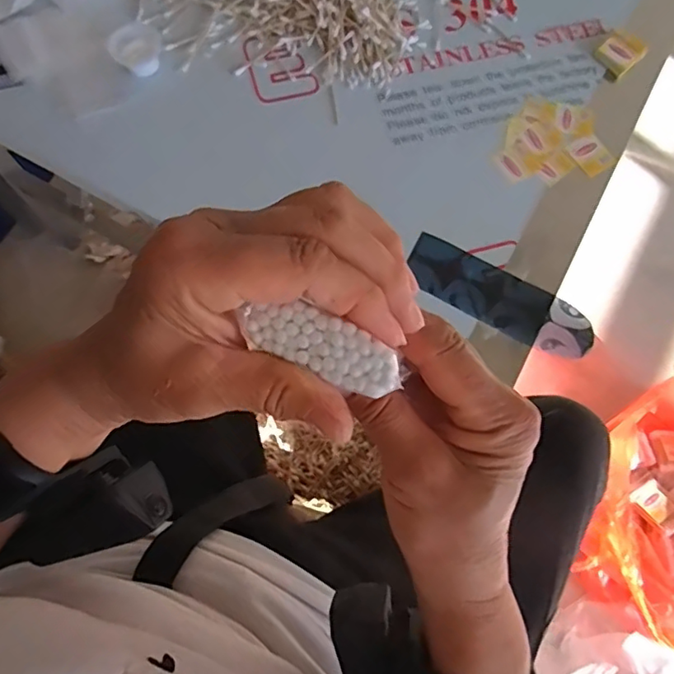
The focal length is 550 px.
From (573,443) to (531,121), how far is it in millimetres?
346

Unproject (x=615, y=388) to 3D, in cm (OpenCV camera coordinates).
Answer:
(47.8, 8.9, 95.2)

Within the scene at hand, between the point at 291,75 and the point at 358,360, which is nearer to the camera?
the point at 358,360

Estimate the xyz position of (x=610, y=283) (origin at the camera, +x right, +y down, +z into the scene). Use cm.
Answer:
(51.7, -10.2, 104.5)

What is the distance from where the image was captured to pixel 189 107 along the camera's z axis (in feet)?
1.988

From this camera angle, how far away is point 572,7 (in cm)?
76.9

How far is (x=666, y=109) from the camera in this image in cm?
112.1

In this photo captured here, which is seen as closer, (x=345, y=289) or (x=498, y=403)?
(x=345, y=289)

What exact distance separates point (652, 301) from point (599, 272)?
113mm

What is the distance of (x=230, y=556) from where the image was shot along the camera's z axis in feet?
1.055

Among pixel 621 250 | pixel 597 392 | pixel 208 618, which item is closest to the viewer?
pixel 208 618

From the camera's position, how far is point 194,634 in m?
0.249

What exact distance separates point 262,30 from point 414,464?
1.889 feet

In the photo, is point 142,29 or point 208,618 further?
point 142,29

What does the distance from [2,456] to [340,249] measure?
16.7cm

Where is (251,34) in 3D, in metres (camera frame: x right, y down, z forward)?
(-0.096, -0.340, 0.622)

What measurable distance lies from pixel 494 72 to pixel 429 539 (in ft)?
1.885

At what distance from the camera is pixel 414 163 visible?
59.6 centimetres

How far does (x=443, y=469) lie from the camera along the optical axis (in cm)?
21.6

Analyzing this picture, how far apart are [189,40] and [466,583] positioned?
61.7 cm

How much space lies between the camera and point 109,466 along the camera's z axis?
267 millimetres

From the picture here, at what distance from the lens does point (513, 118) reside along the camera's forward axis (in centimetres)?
60.0

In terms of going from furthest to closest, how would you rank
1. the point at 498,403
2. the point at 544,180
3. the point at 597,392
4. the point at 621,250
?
the point at 621,250 → the point at 597,392 → the point at 544,180 → the point at 498,403
